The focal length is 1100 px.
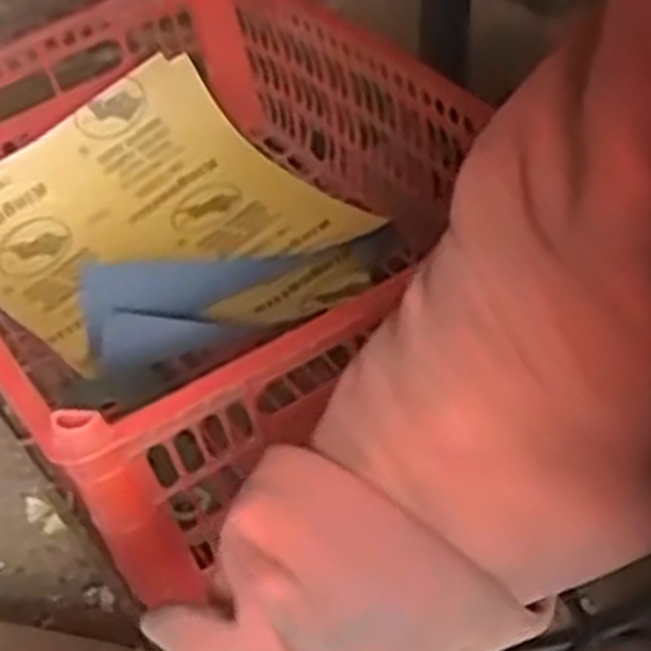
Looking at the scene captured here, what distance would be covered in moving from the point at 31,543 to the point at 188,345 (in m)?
0.16

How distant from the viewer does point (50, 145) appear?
0.87 metres

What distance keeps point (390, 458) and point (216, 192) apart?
0.57m

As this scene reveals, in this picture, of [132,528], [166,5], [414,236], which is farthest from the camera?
[166,5]

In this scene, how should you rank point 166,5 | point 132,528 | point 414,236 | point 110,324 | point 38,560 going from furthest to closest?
point 166,5 > point 414,236 > point 110,324 > point 38,560 > point 132,528

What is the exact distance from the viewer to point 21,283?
821mm

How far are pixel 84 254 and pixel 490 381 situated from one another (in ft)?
1.90

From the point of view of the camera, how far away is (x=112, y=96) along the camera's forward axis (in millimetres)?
887

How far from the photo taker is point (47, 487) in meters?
0.68

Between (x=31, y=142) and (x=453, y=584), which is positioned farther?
(x=31, y=142)

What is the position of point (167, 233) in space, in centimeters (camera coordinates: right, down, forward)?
(-11.7, -6.6, 84.8)

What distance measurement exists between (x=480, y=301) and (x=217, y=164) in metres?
0.58

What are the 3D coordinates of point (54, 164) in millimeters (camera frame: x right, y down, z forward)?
(-202, -118, 862)

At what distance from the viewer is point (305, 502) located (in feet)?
1.05

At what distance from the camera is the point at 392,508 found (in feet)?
1.04

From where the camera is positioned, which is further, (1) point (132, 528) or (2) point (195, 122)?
(2) point (195, 122)

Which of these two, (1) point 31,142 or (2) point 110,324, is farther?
(1) point 31,142

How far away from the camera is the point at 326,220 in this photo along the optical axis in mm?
826

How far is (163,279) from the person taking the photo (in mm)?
719

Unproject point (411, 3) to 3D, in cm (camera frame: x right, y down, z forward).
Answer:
(11.2, -41.0, 148.7)

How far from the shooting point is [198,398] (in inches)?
20.52

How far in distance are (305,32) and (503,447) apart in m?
0.53

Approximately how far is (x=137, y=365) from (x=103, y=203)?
7.43 inches
